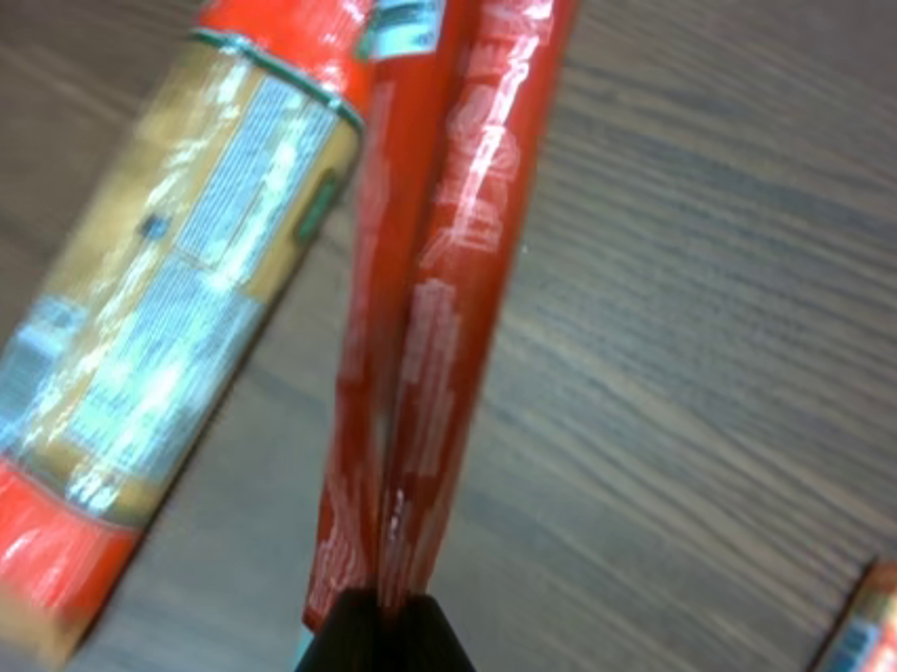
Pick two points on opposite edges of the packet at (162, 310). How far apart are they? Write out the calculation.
Physical size ≈ 8.0 cm
Edges: (61, 253), (240, 355)
Apparent size = √((240 - 61)² + (355 - 253)²) = 206 px
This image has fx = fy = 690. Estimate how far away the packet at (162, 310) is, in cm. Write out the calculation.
Distance = focal length · physical size / apparent size = 690 · 8.0 / 206 = 26.8 cm
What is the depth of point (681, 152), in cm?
28.3
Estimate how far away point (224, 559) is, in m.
0.279
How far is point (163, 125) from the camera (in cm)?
25.8
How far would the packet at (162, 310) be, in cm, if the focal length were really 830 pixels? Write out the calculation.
Distance = focal length · physical size / apparent size = 830 · 8.0 / 206 = 32.2 cm
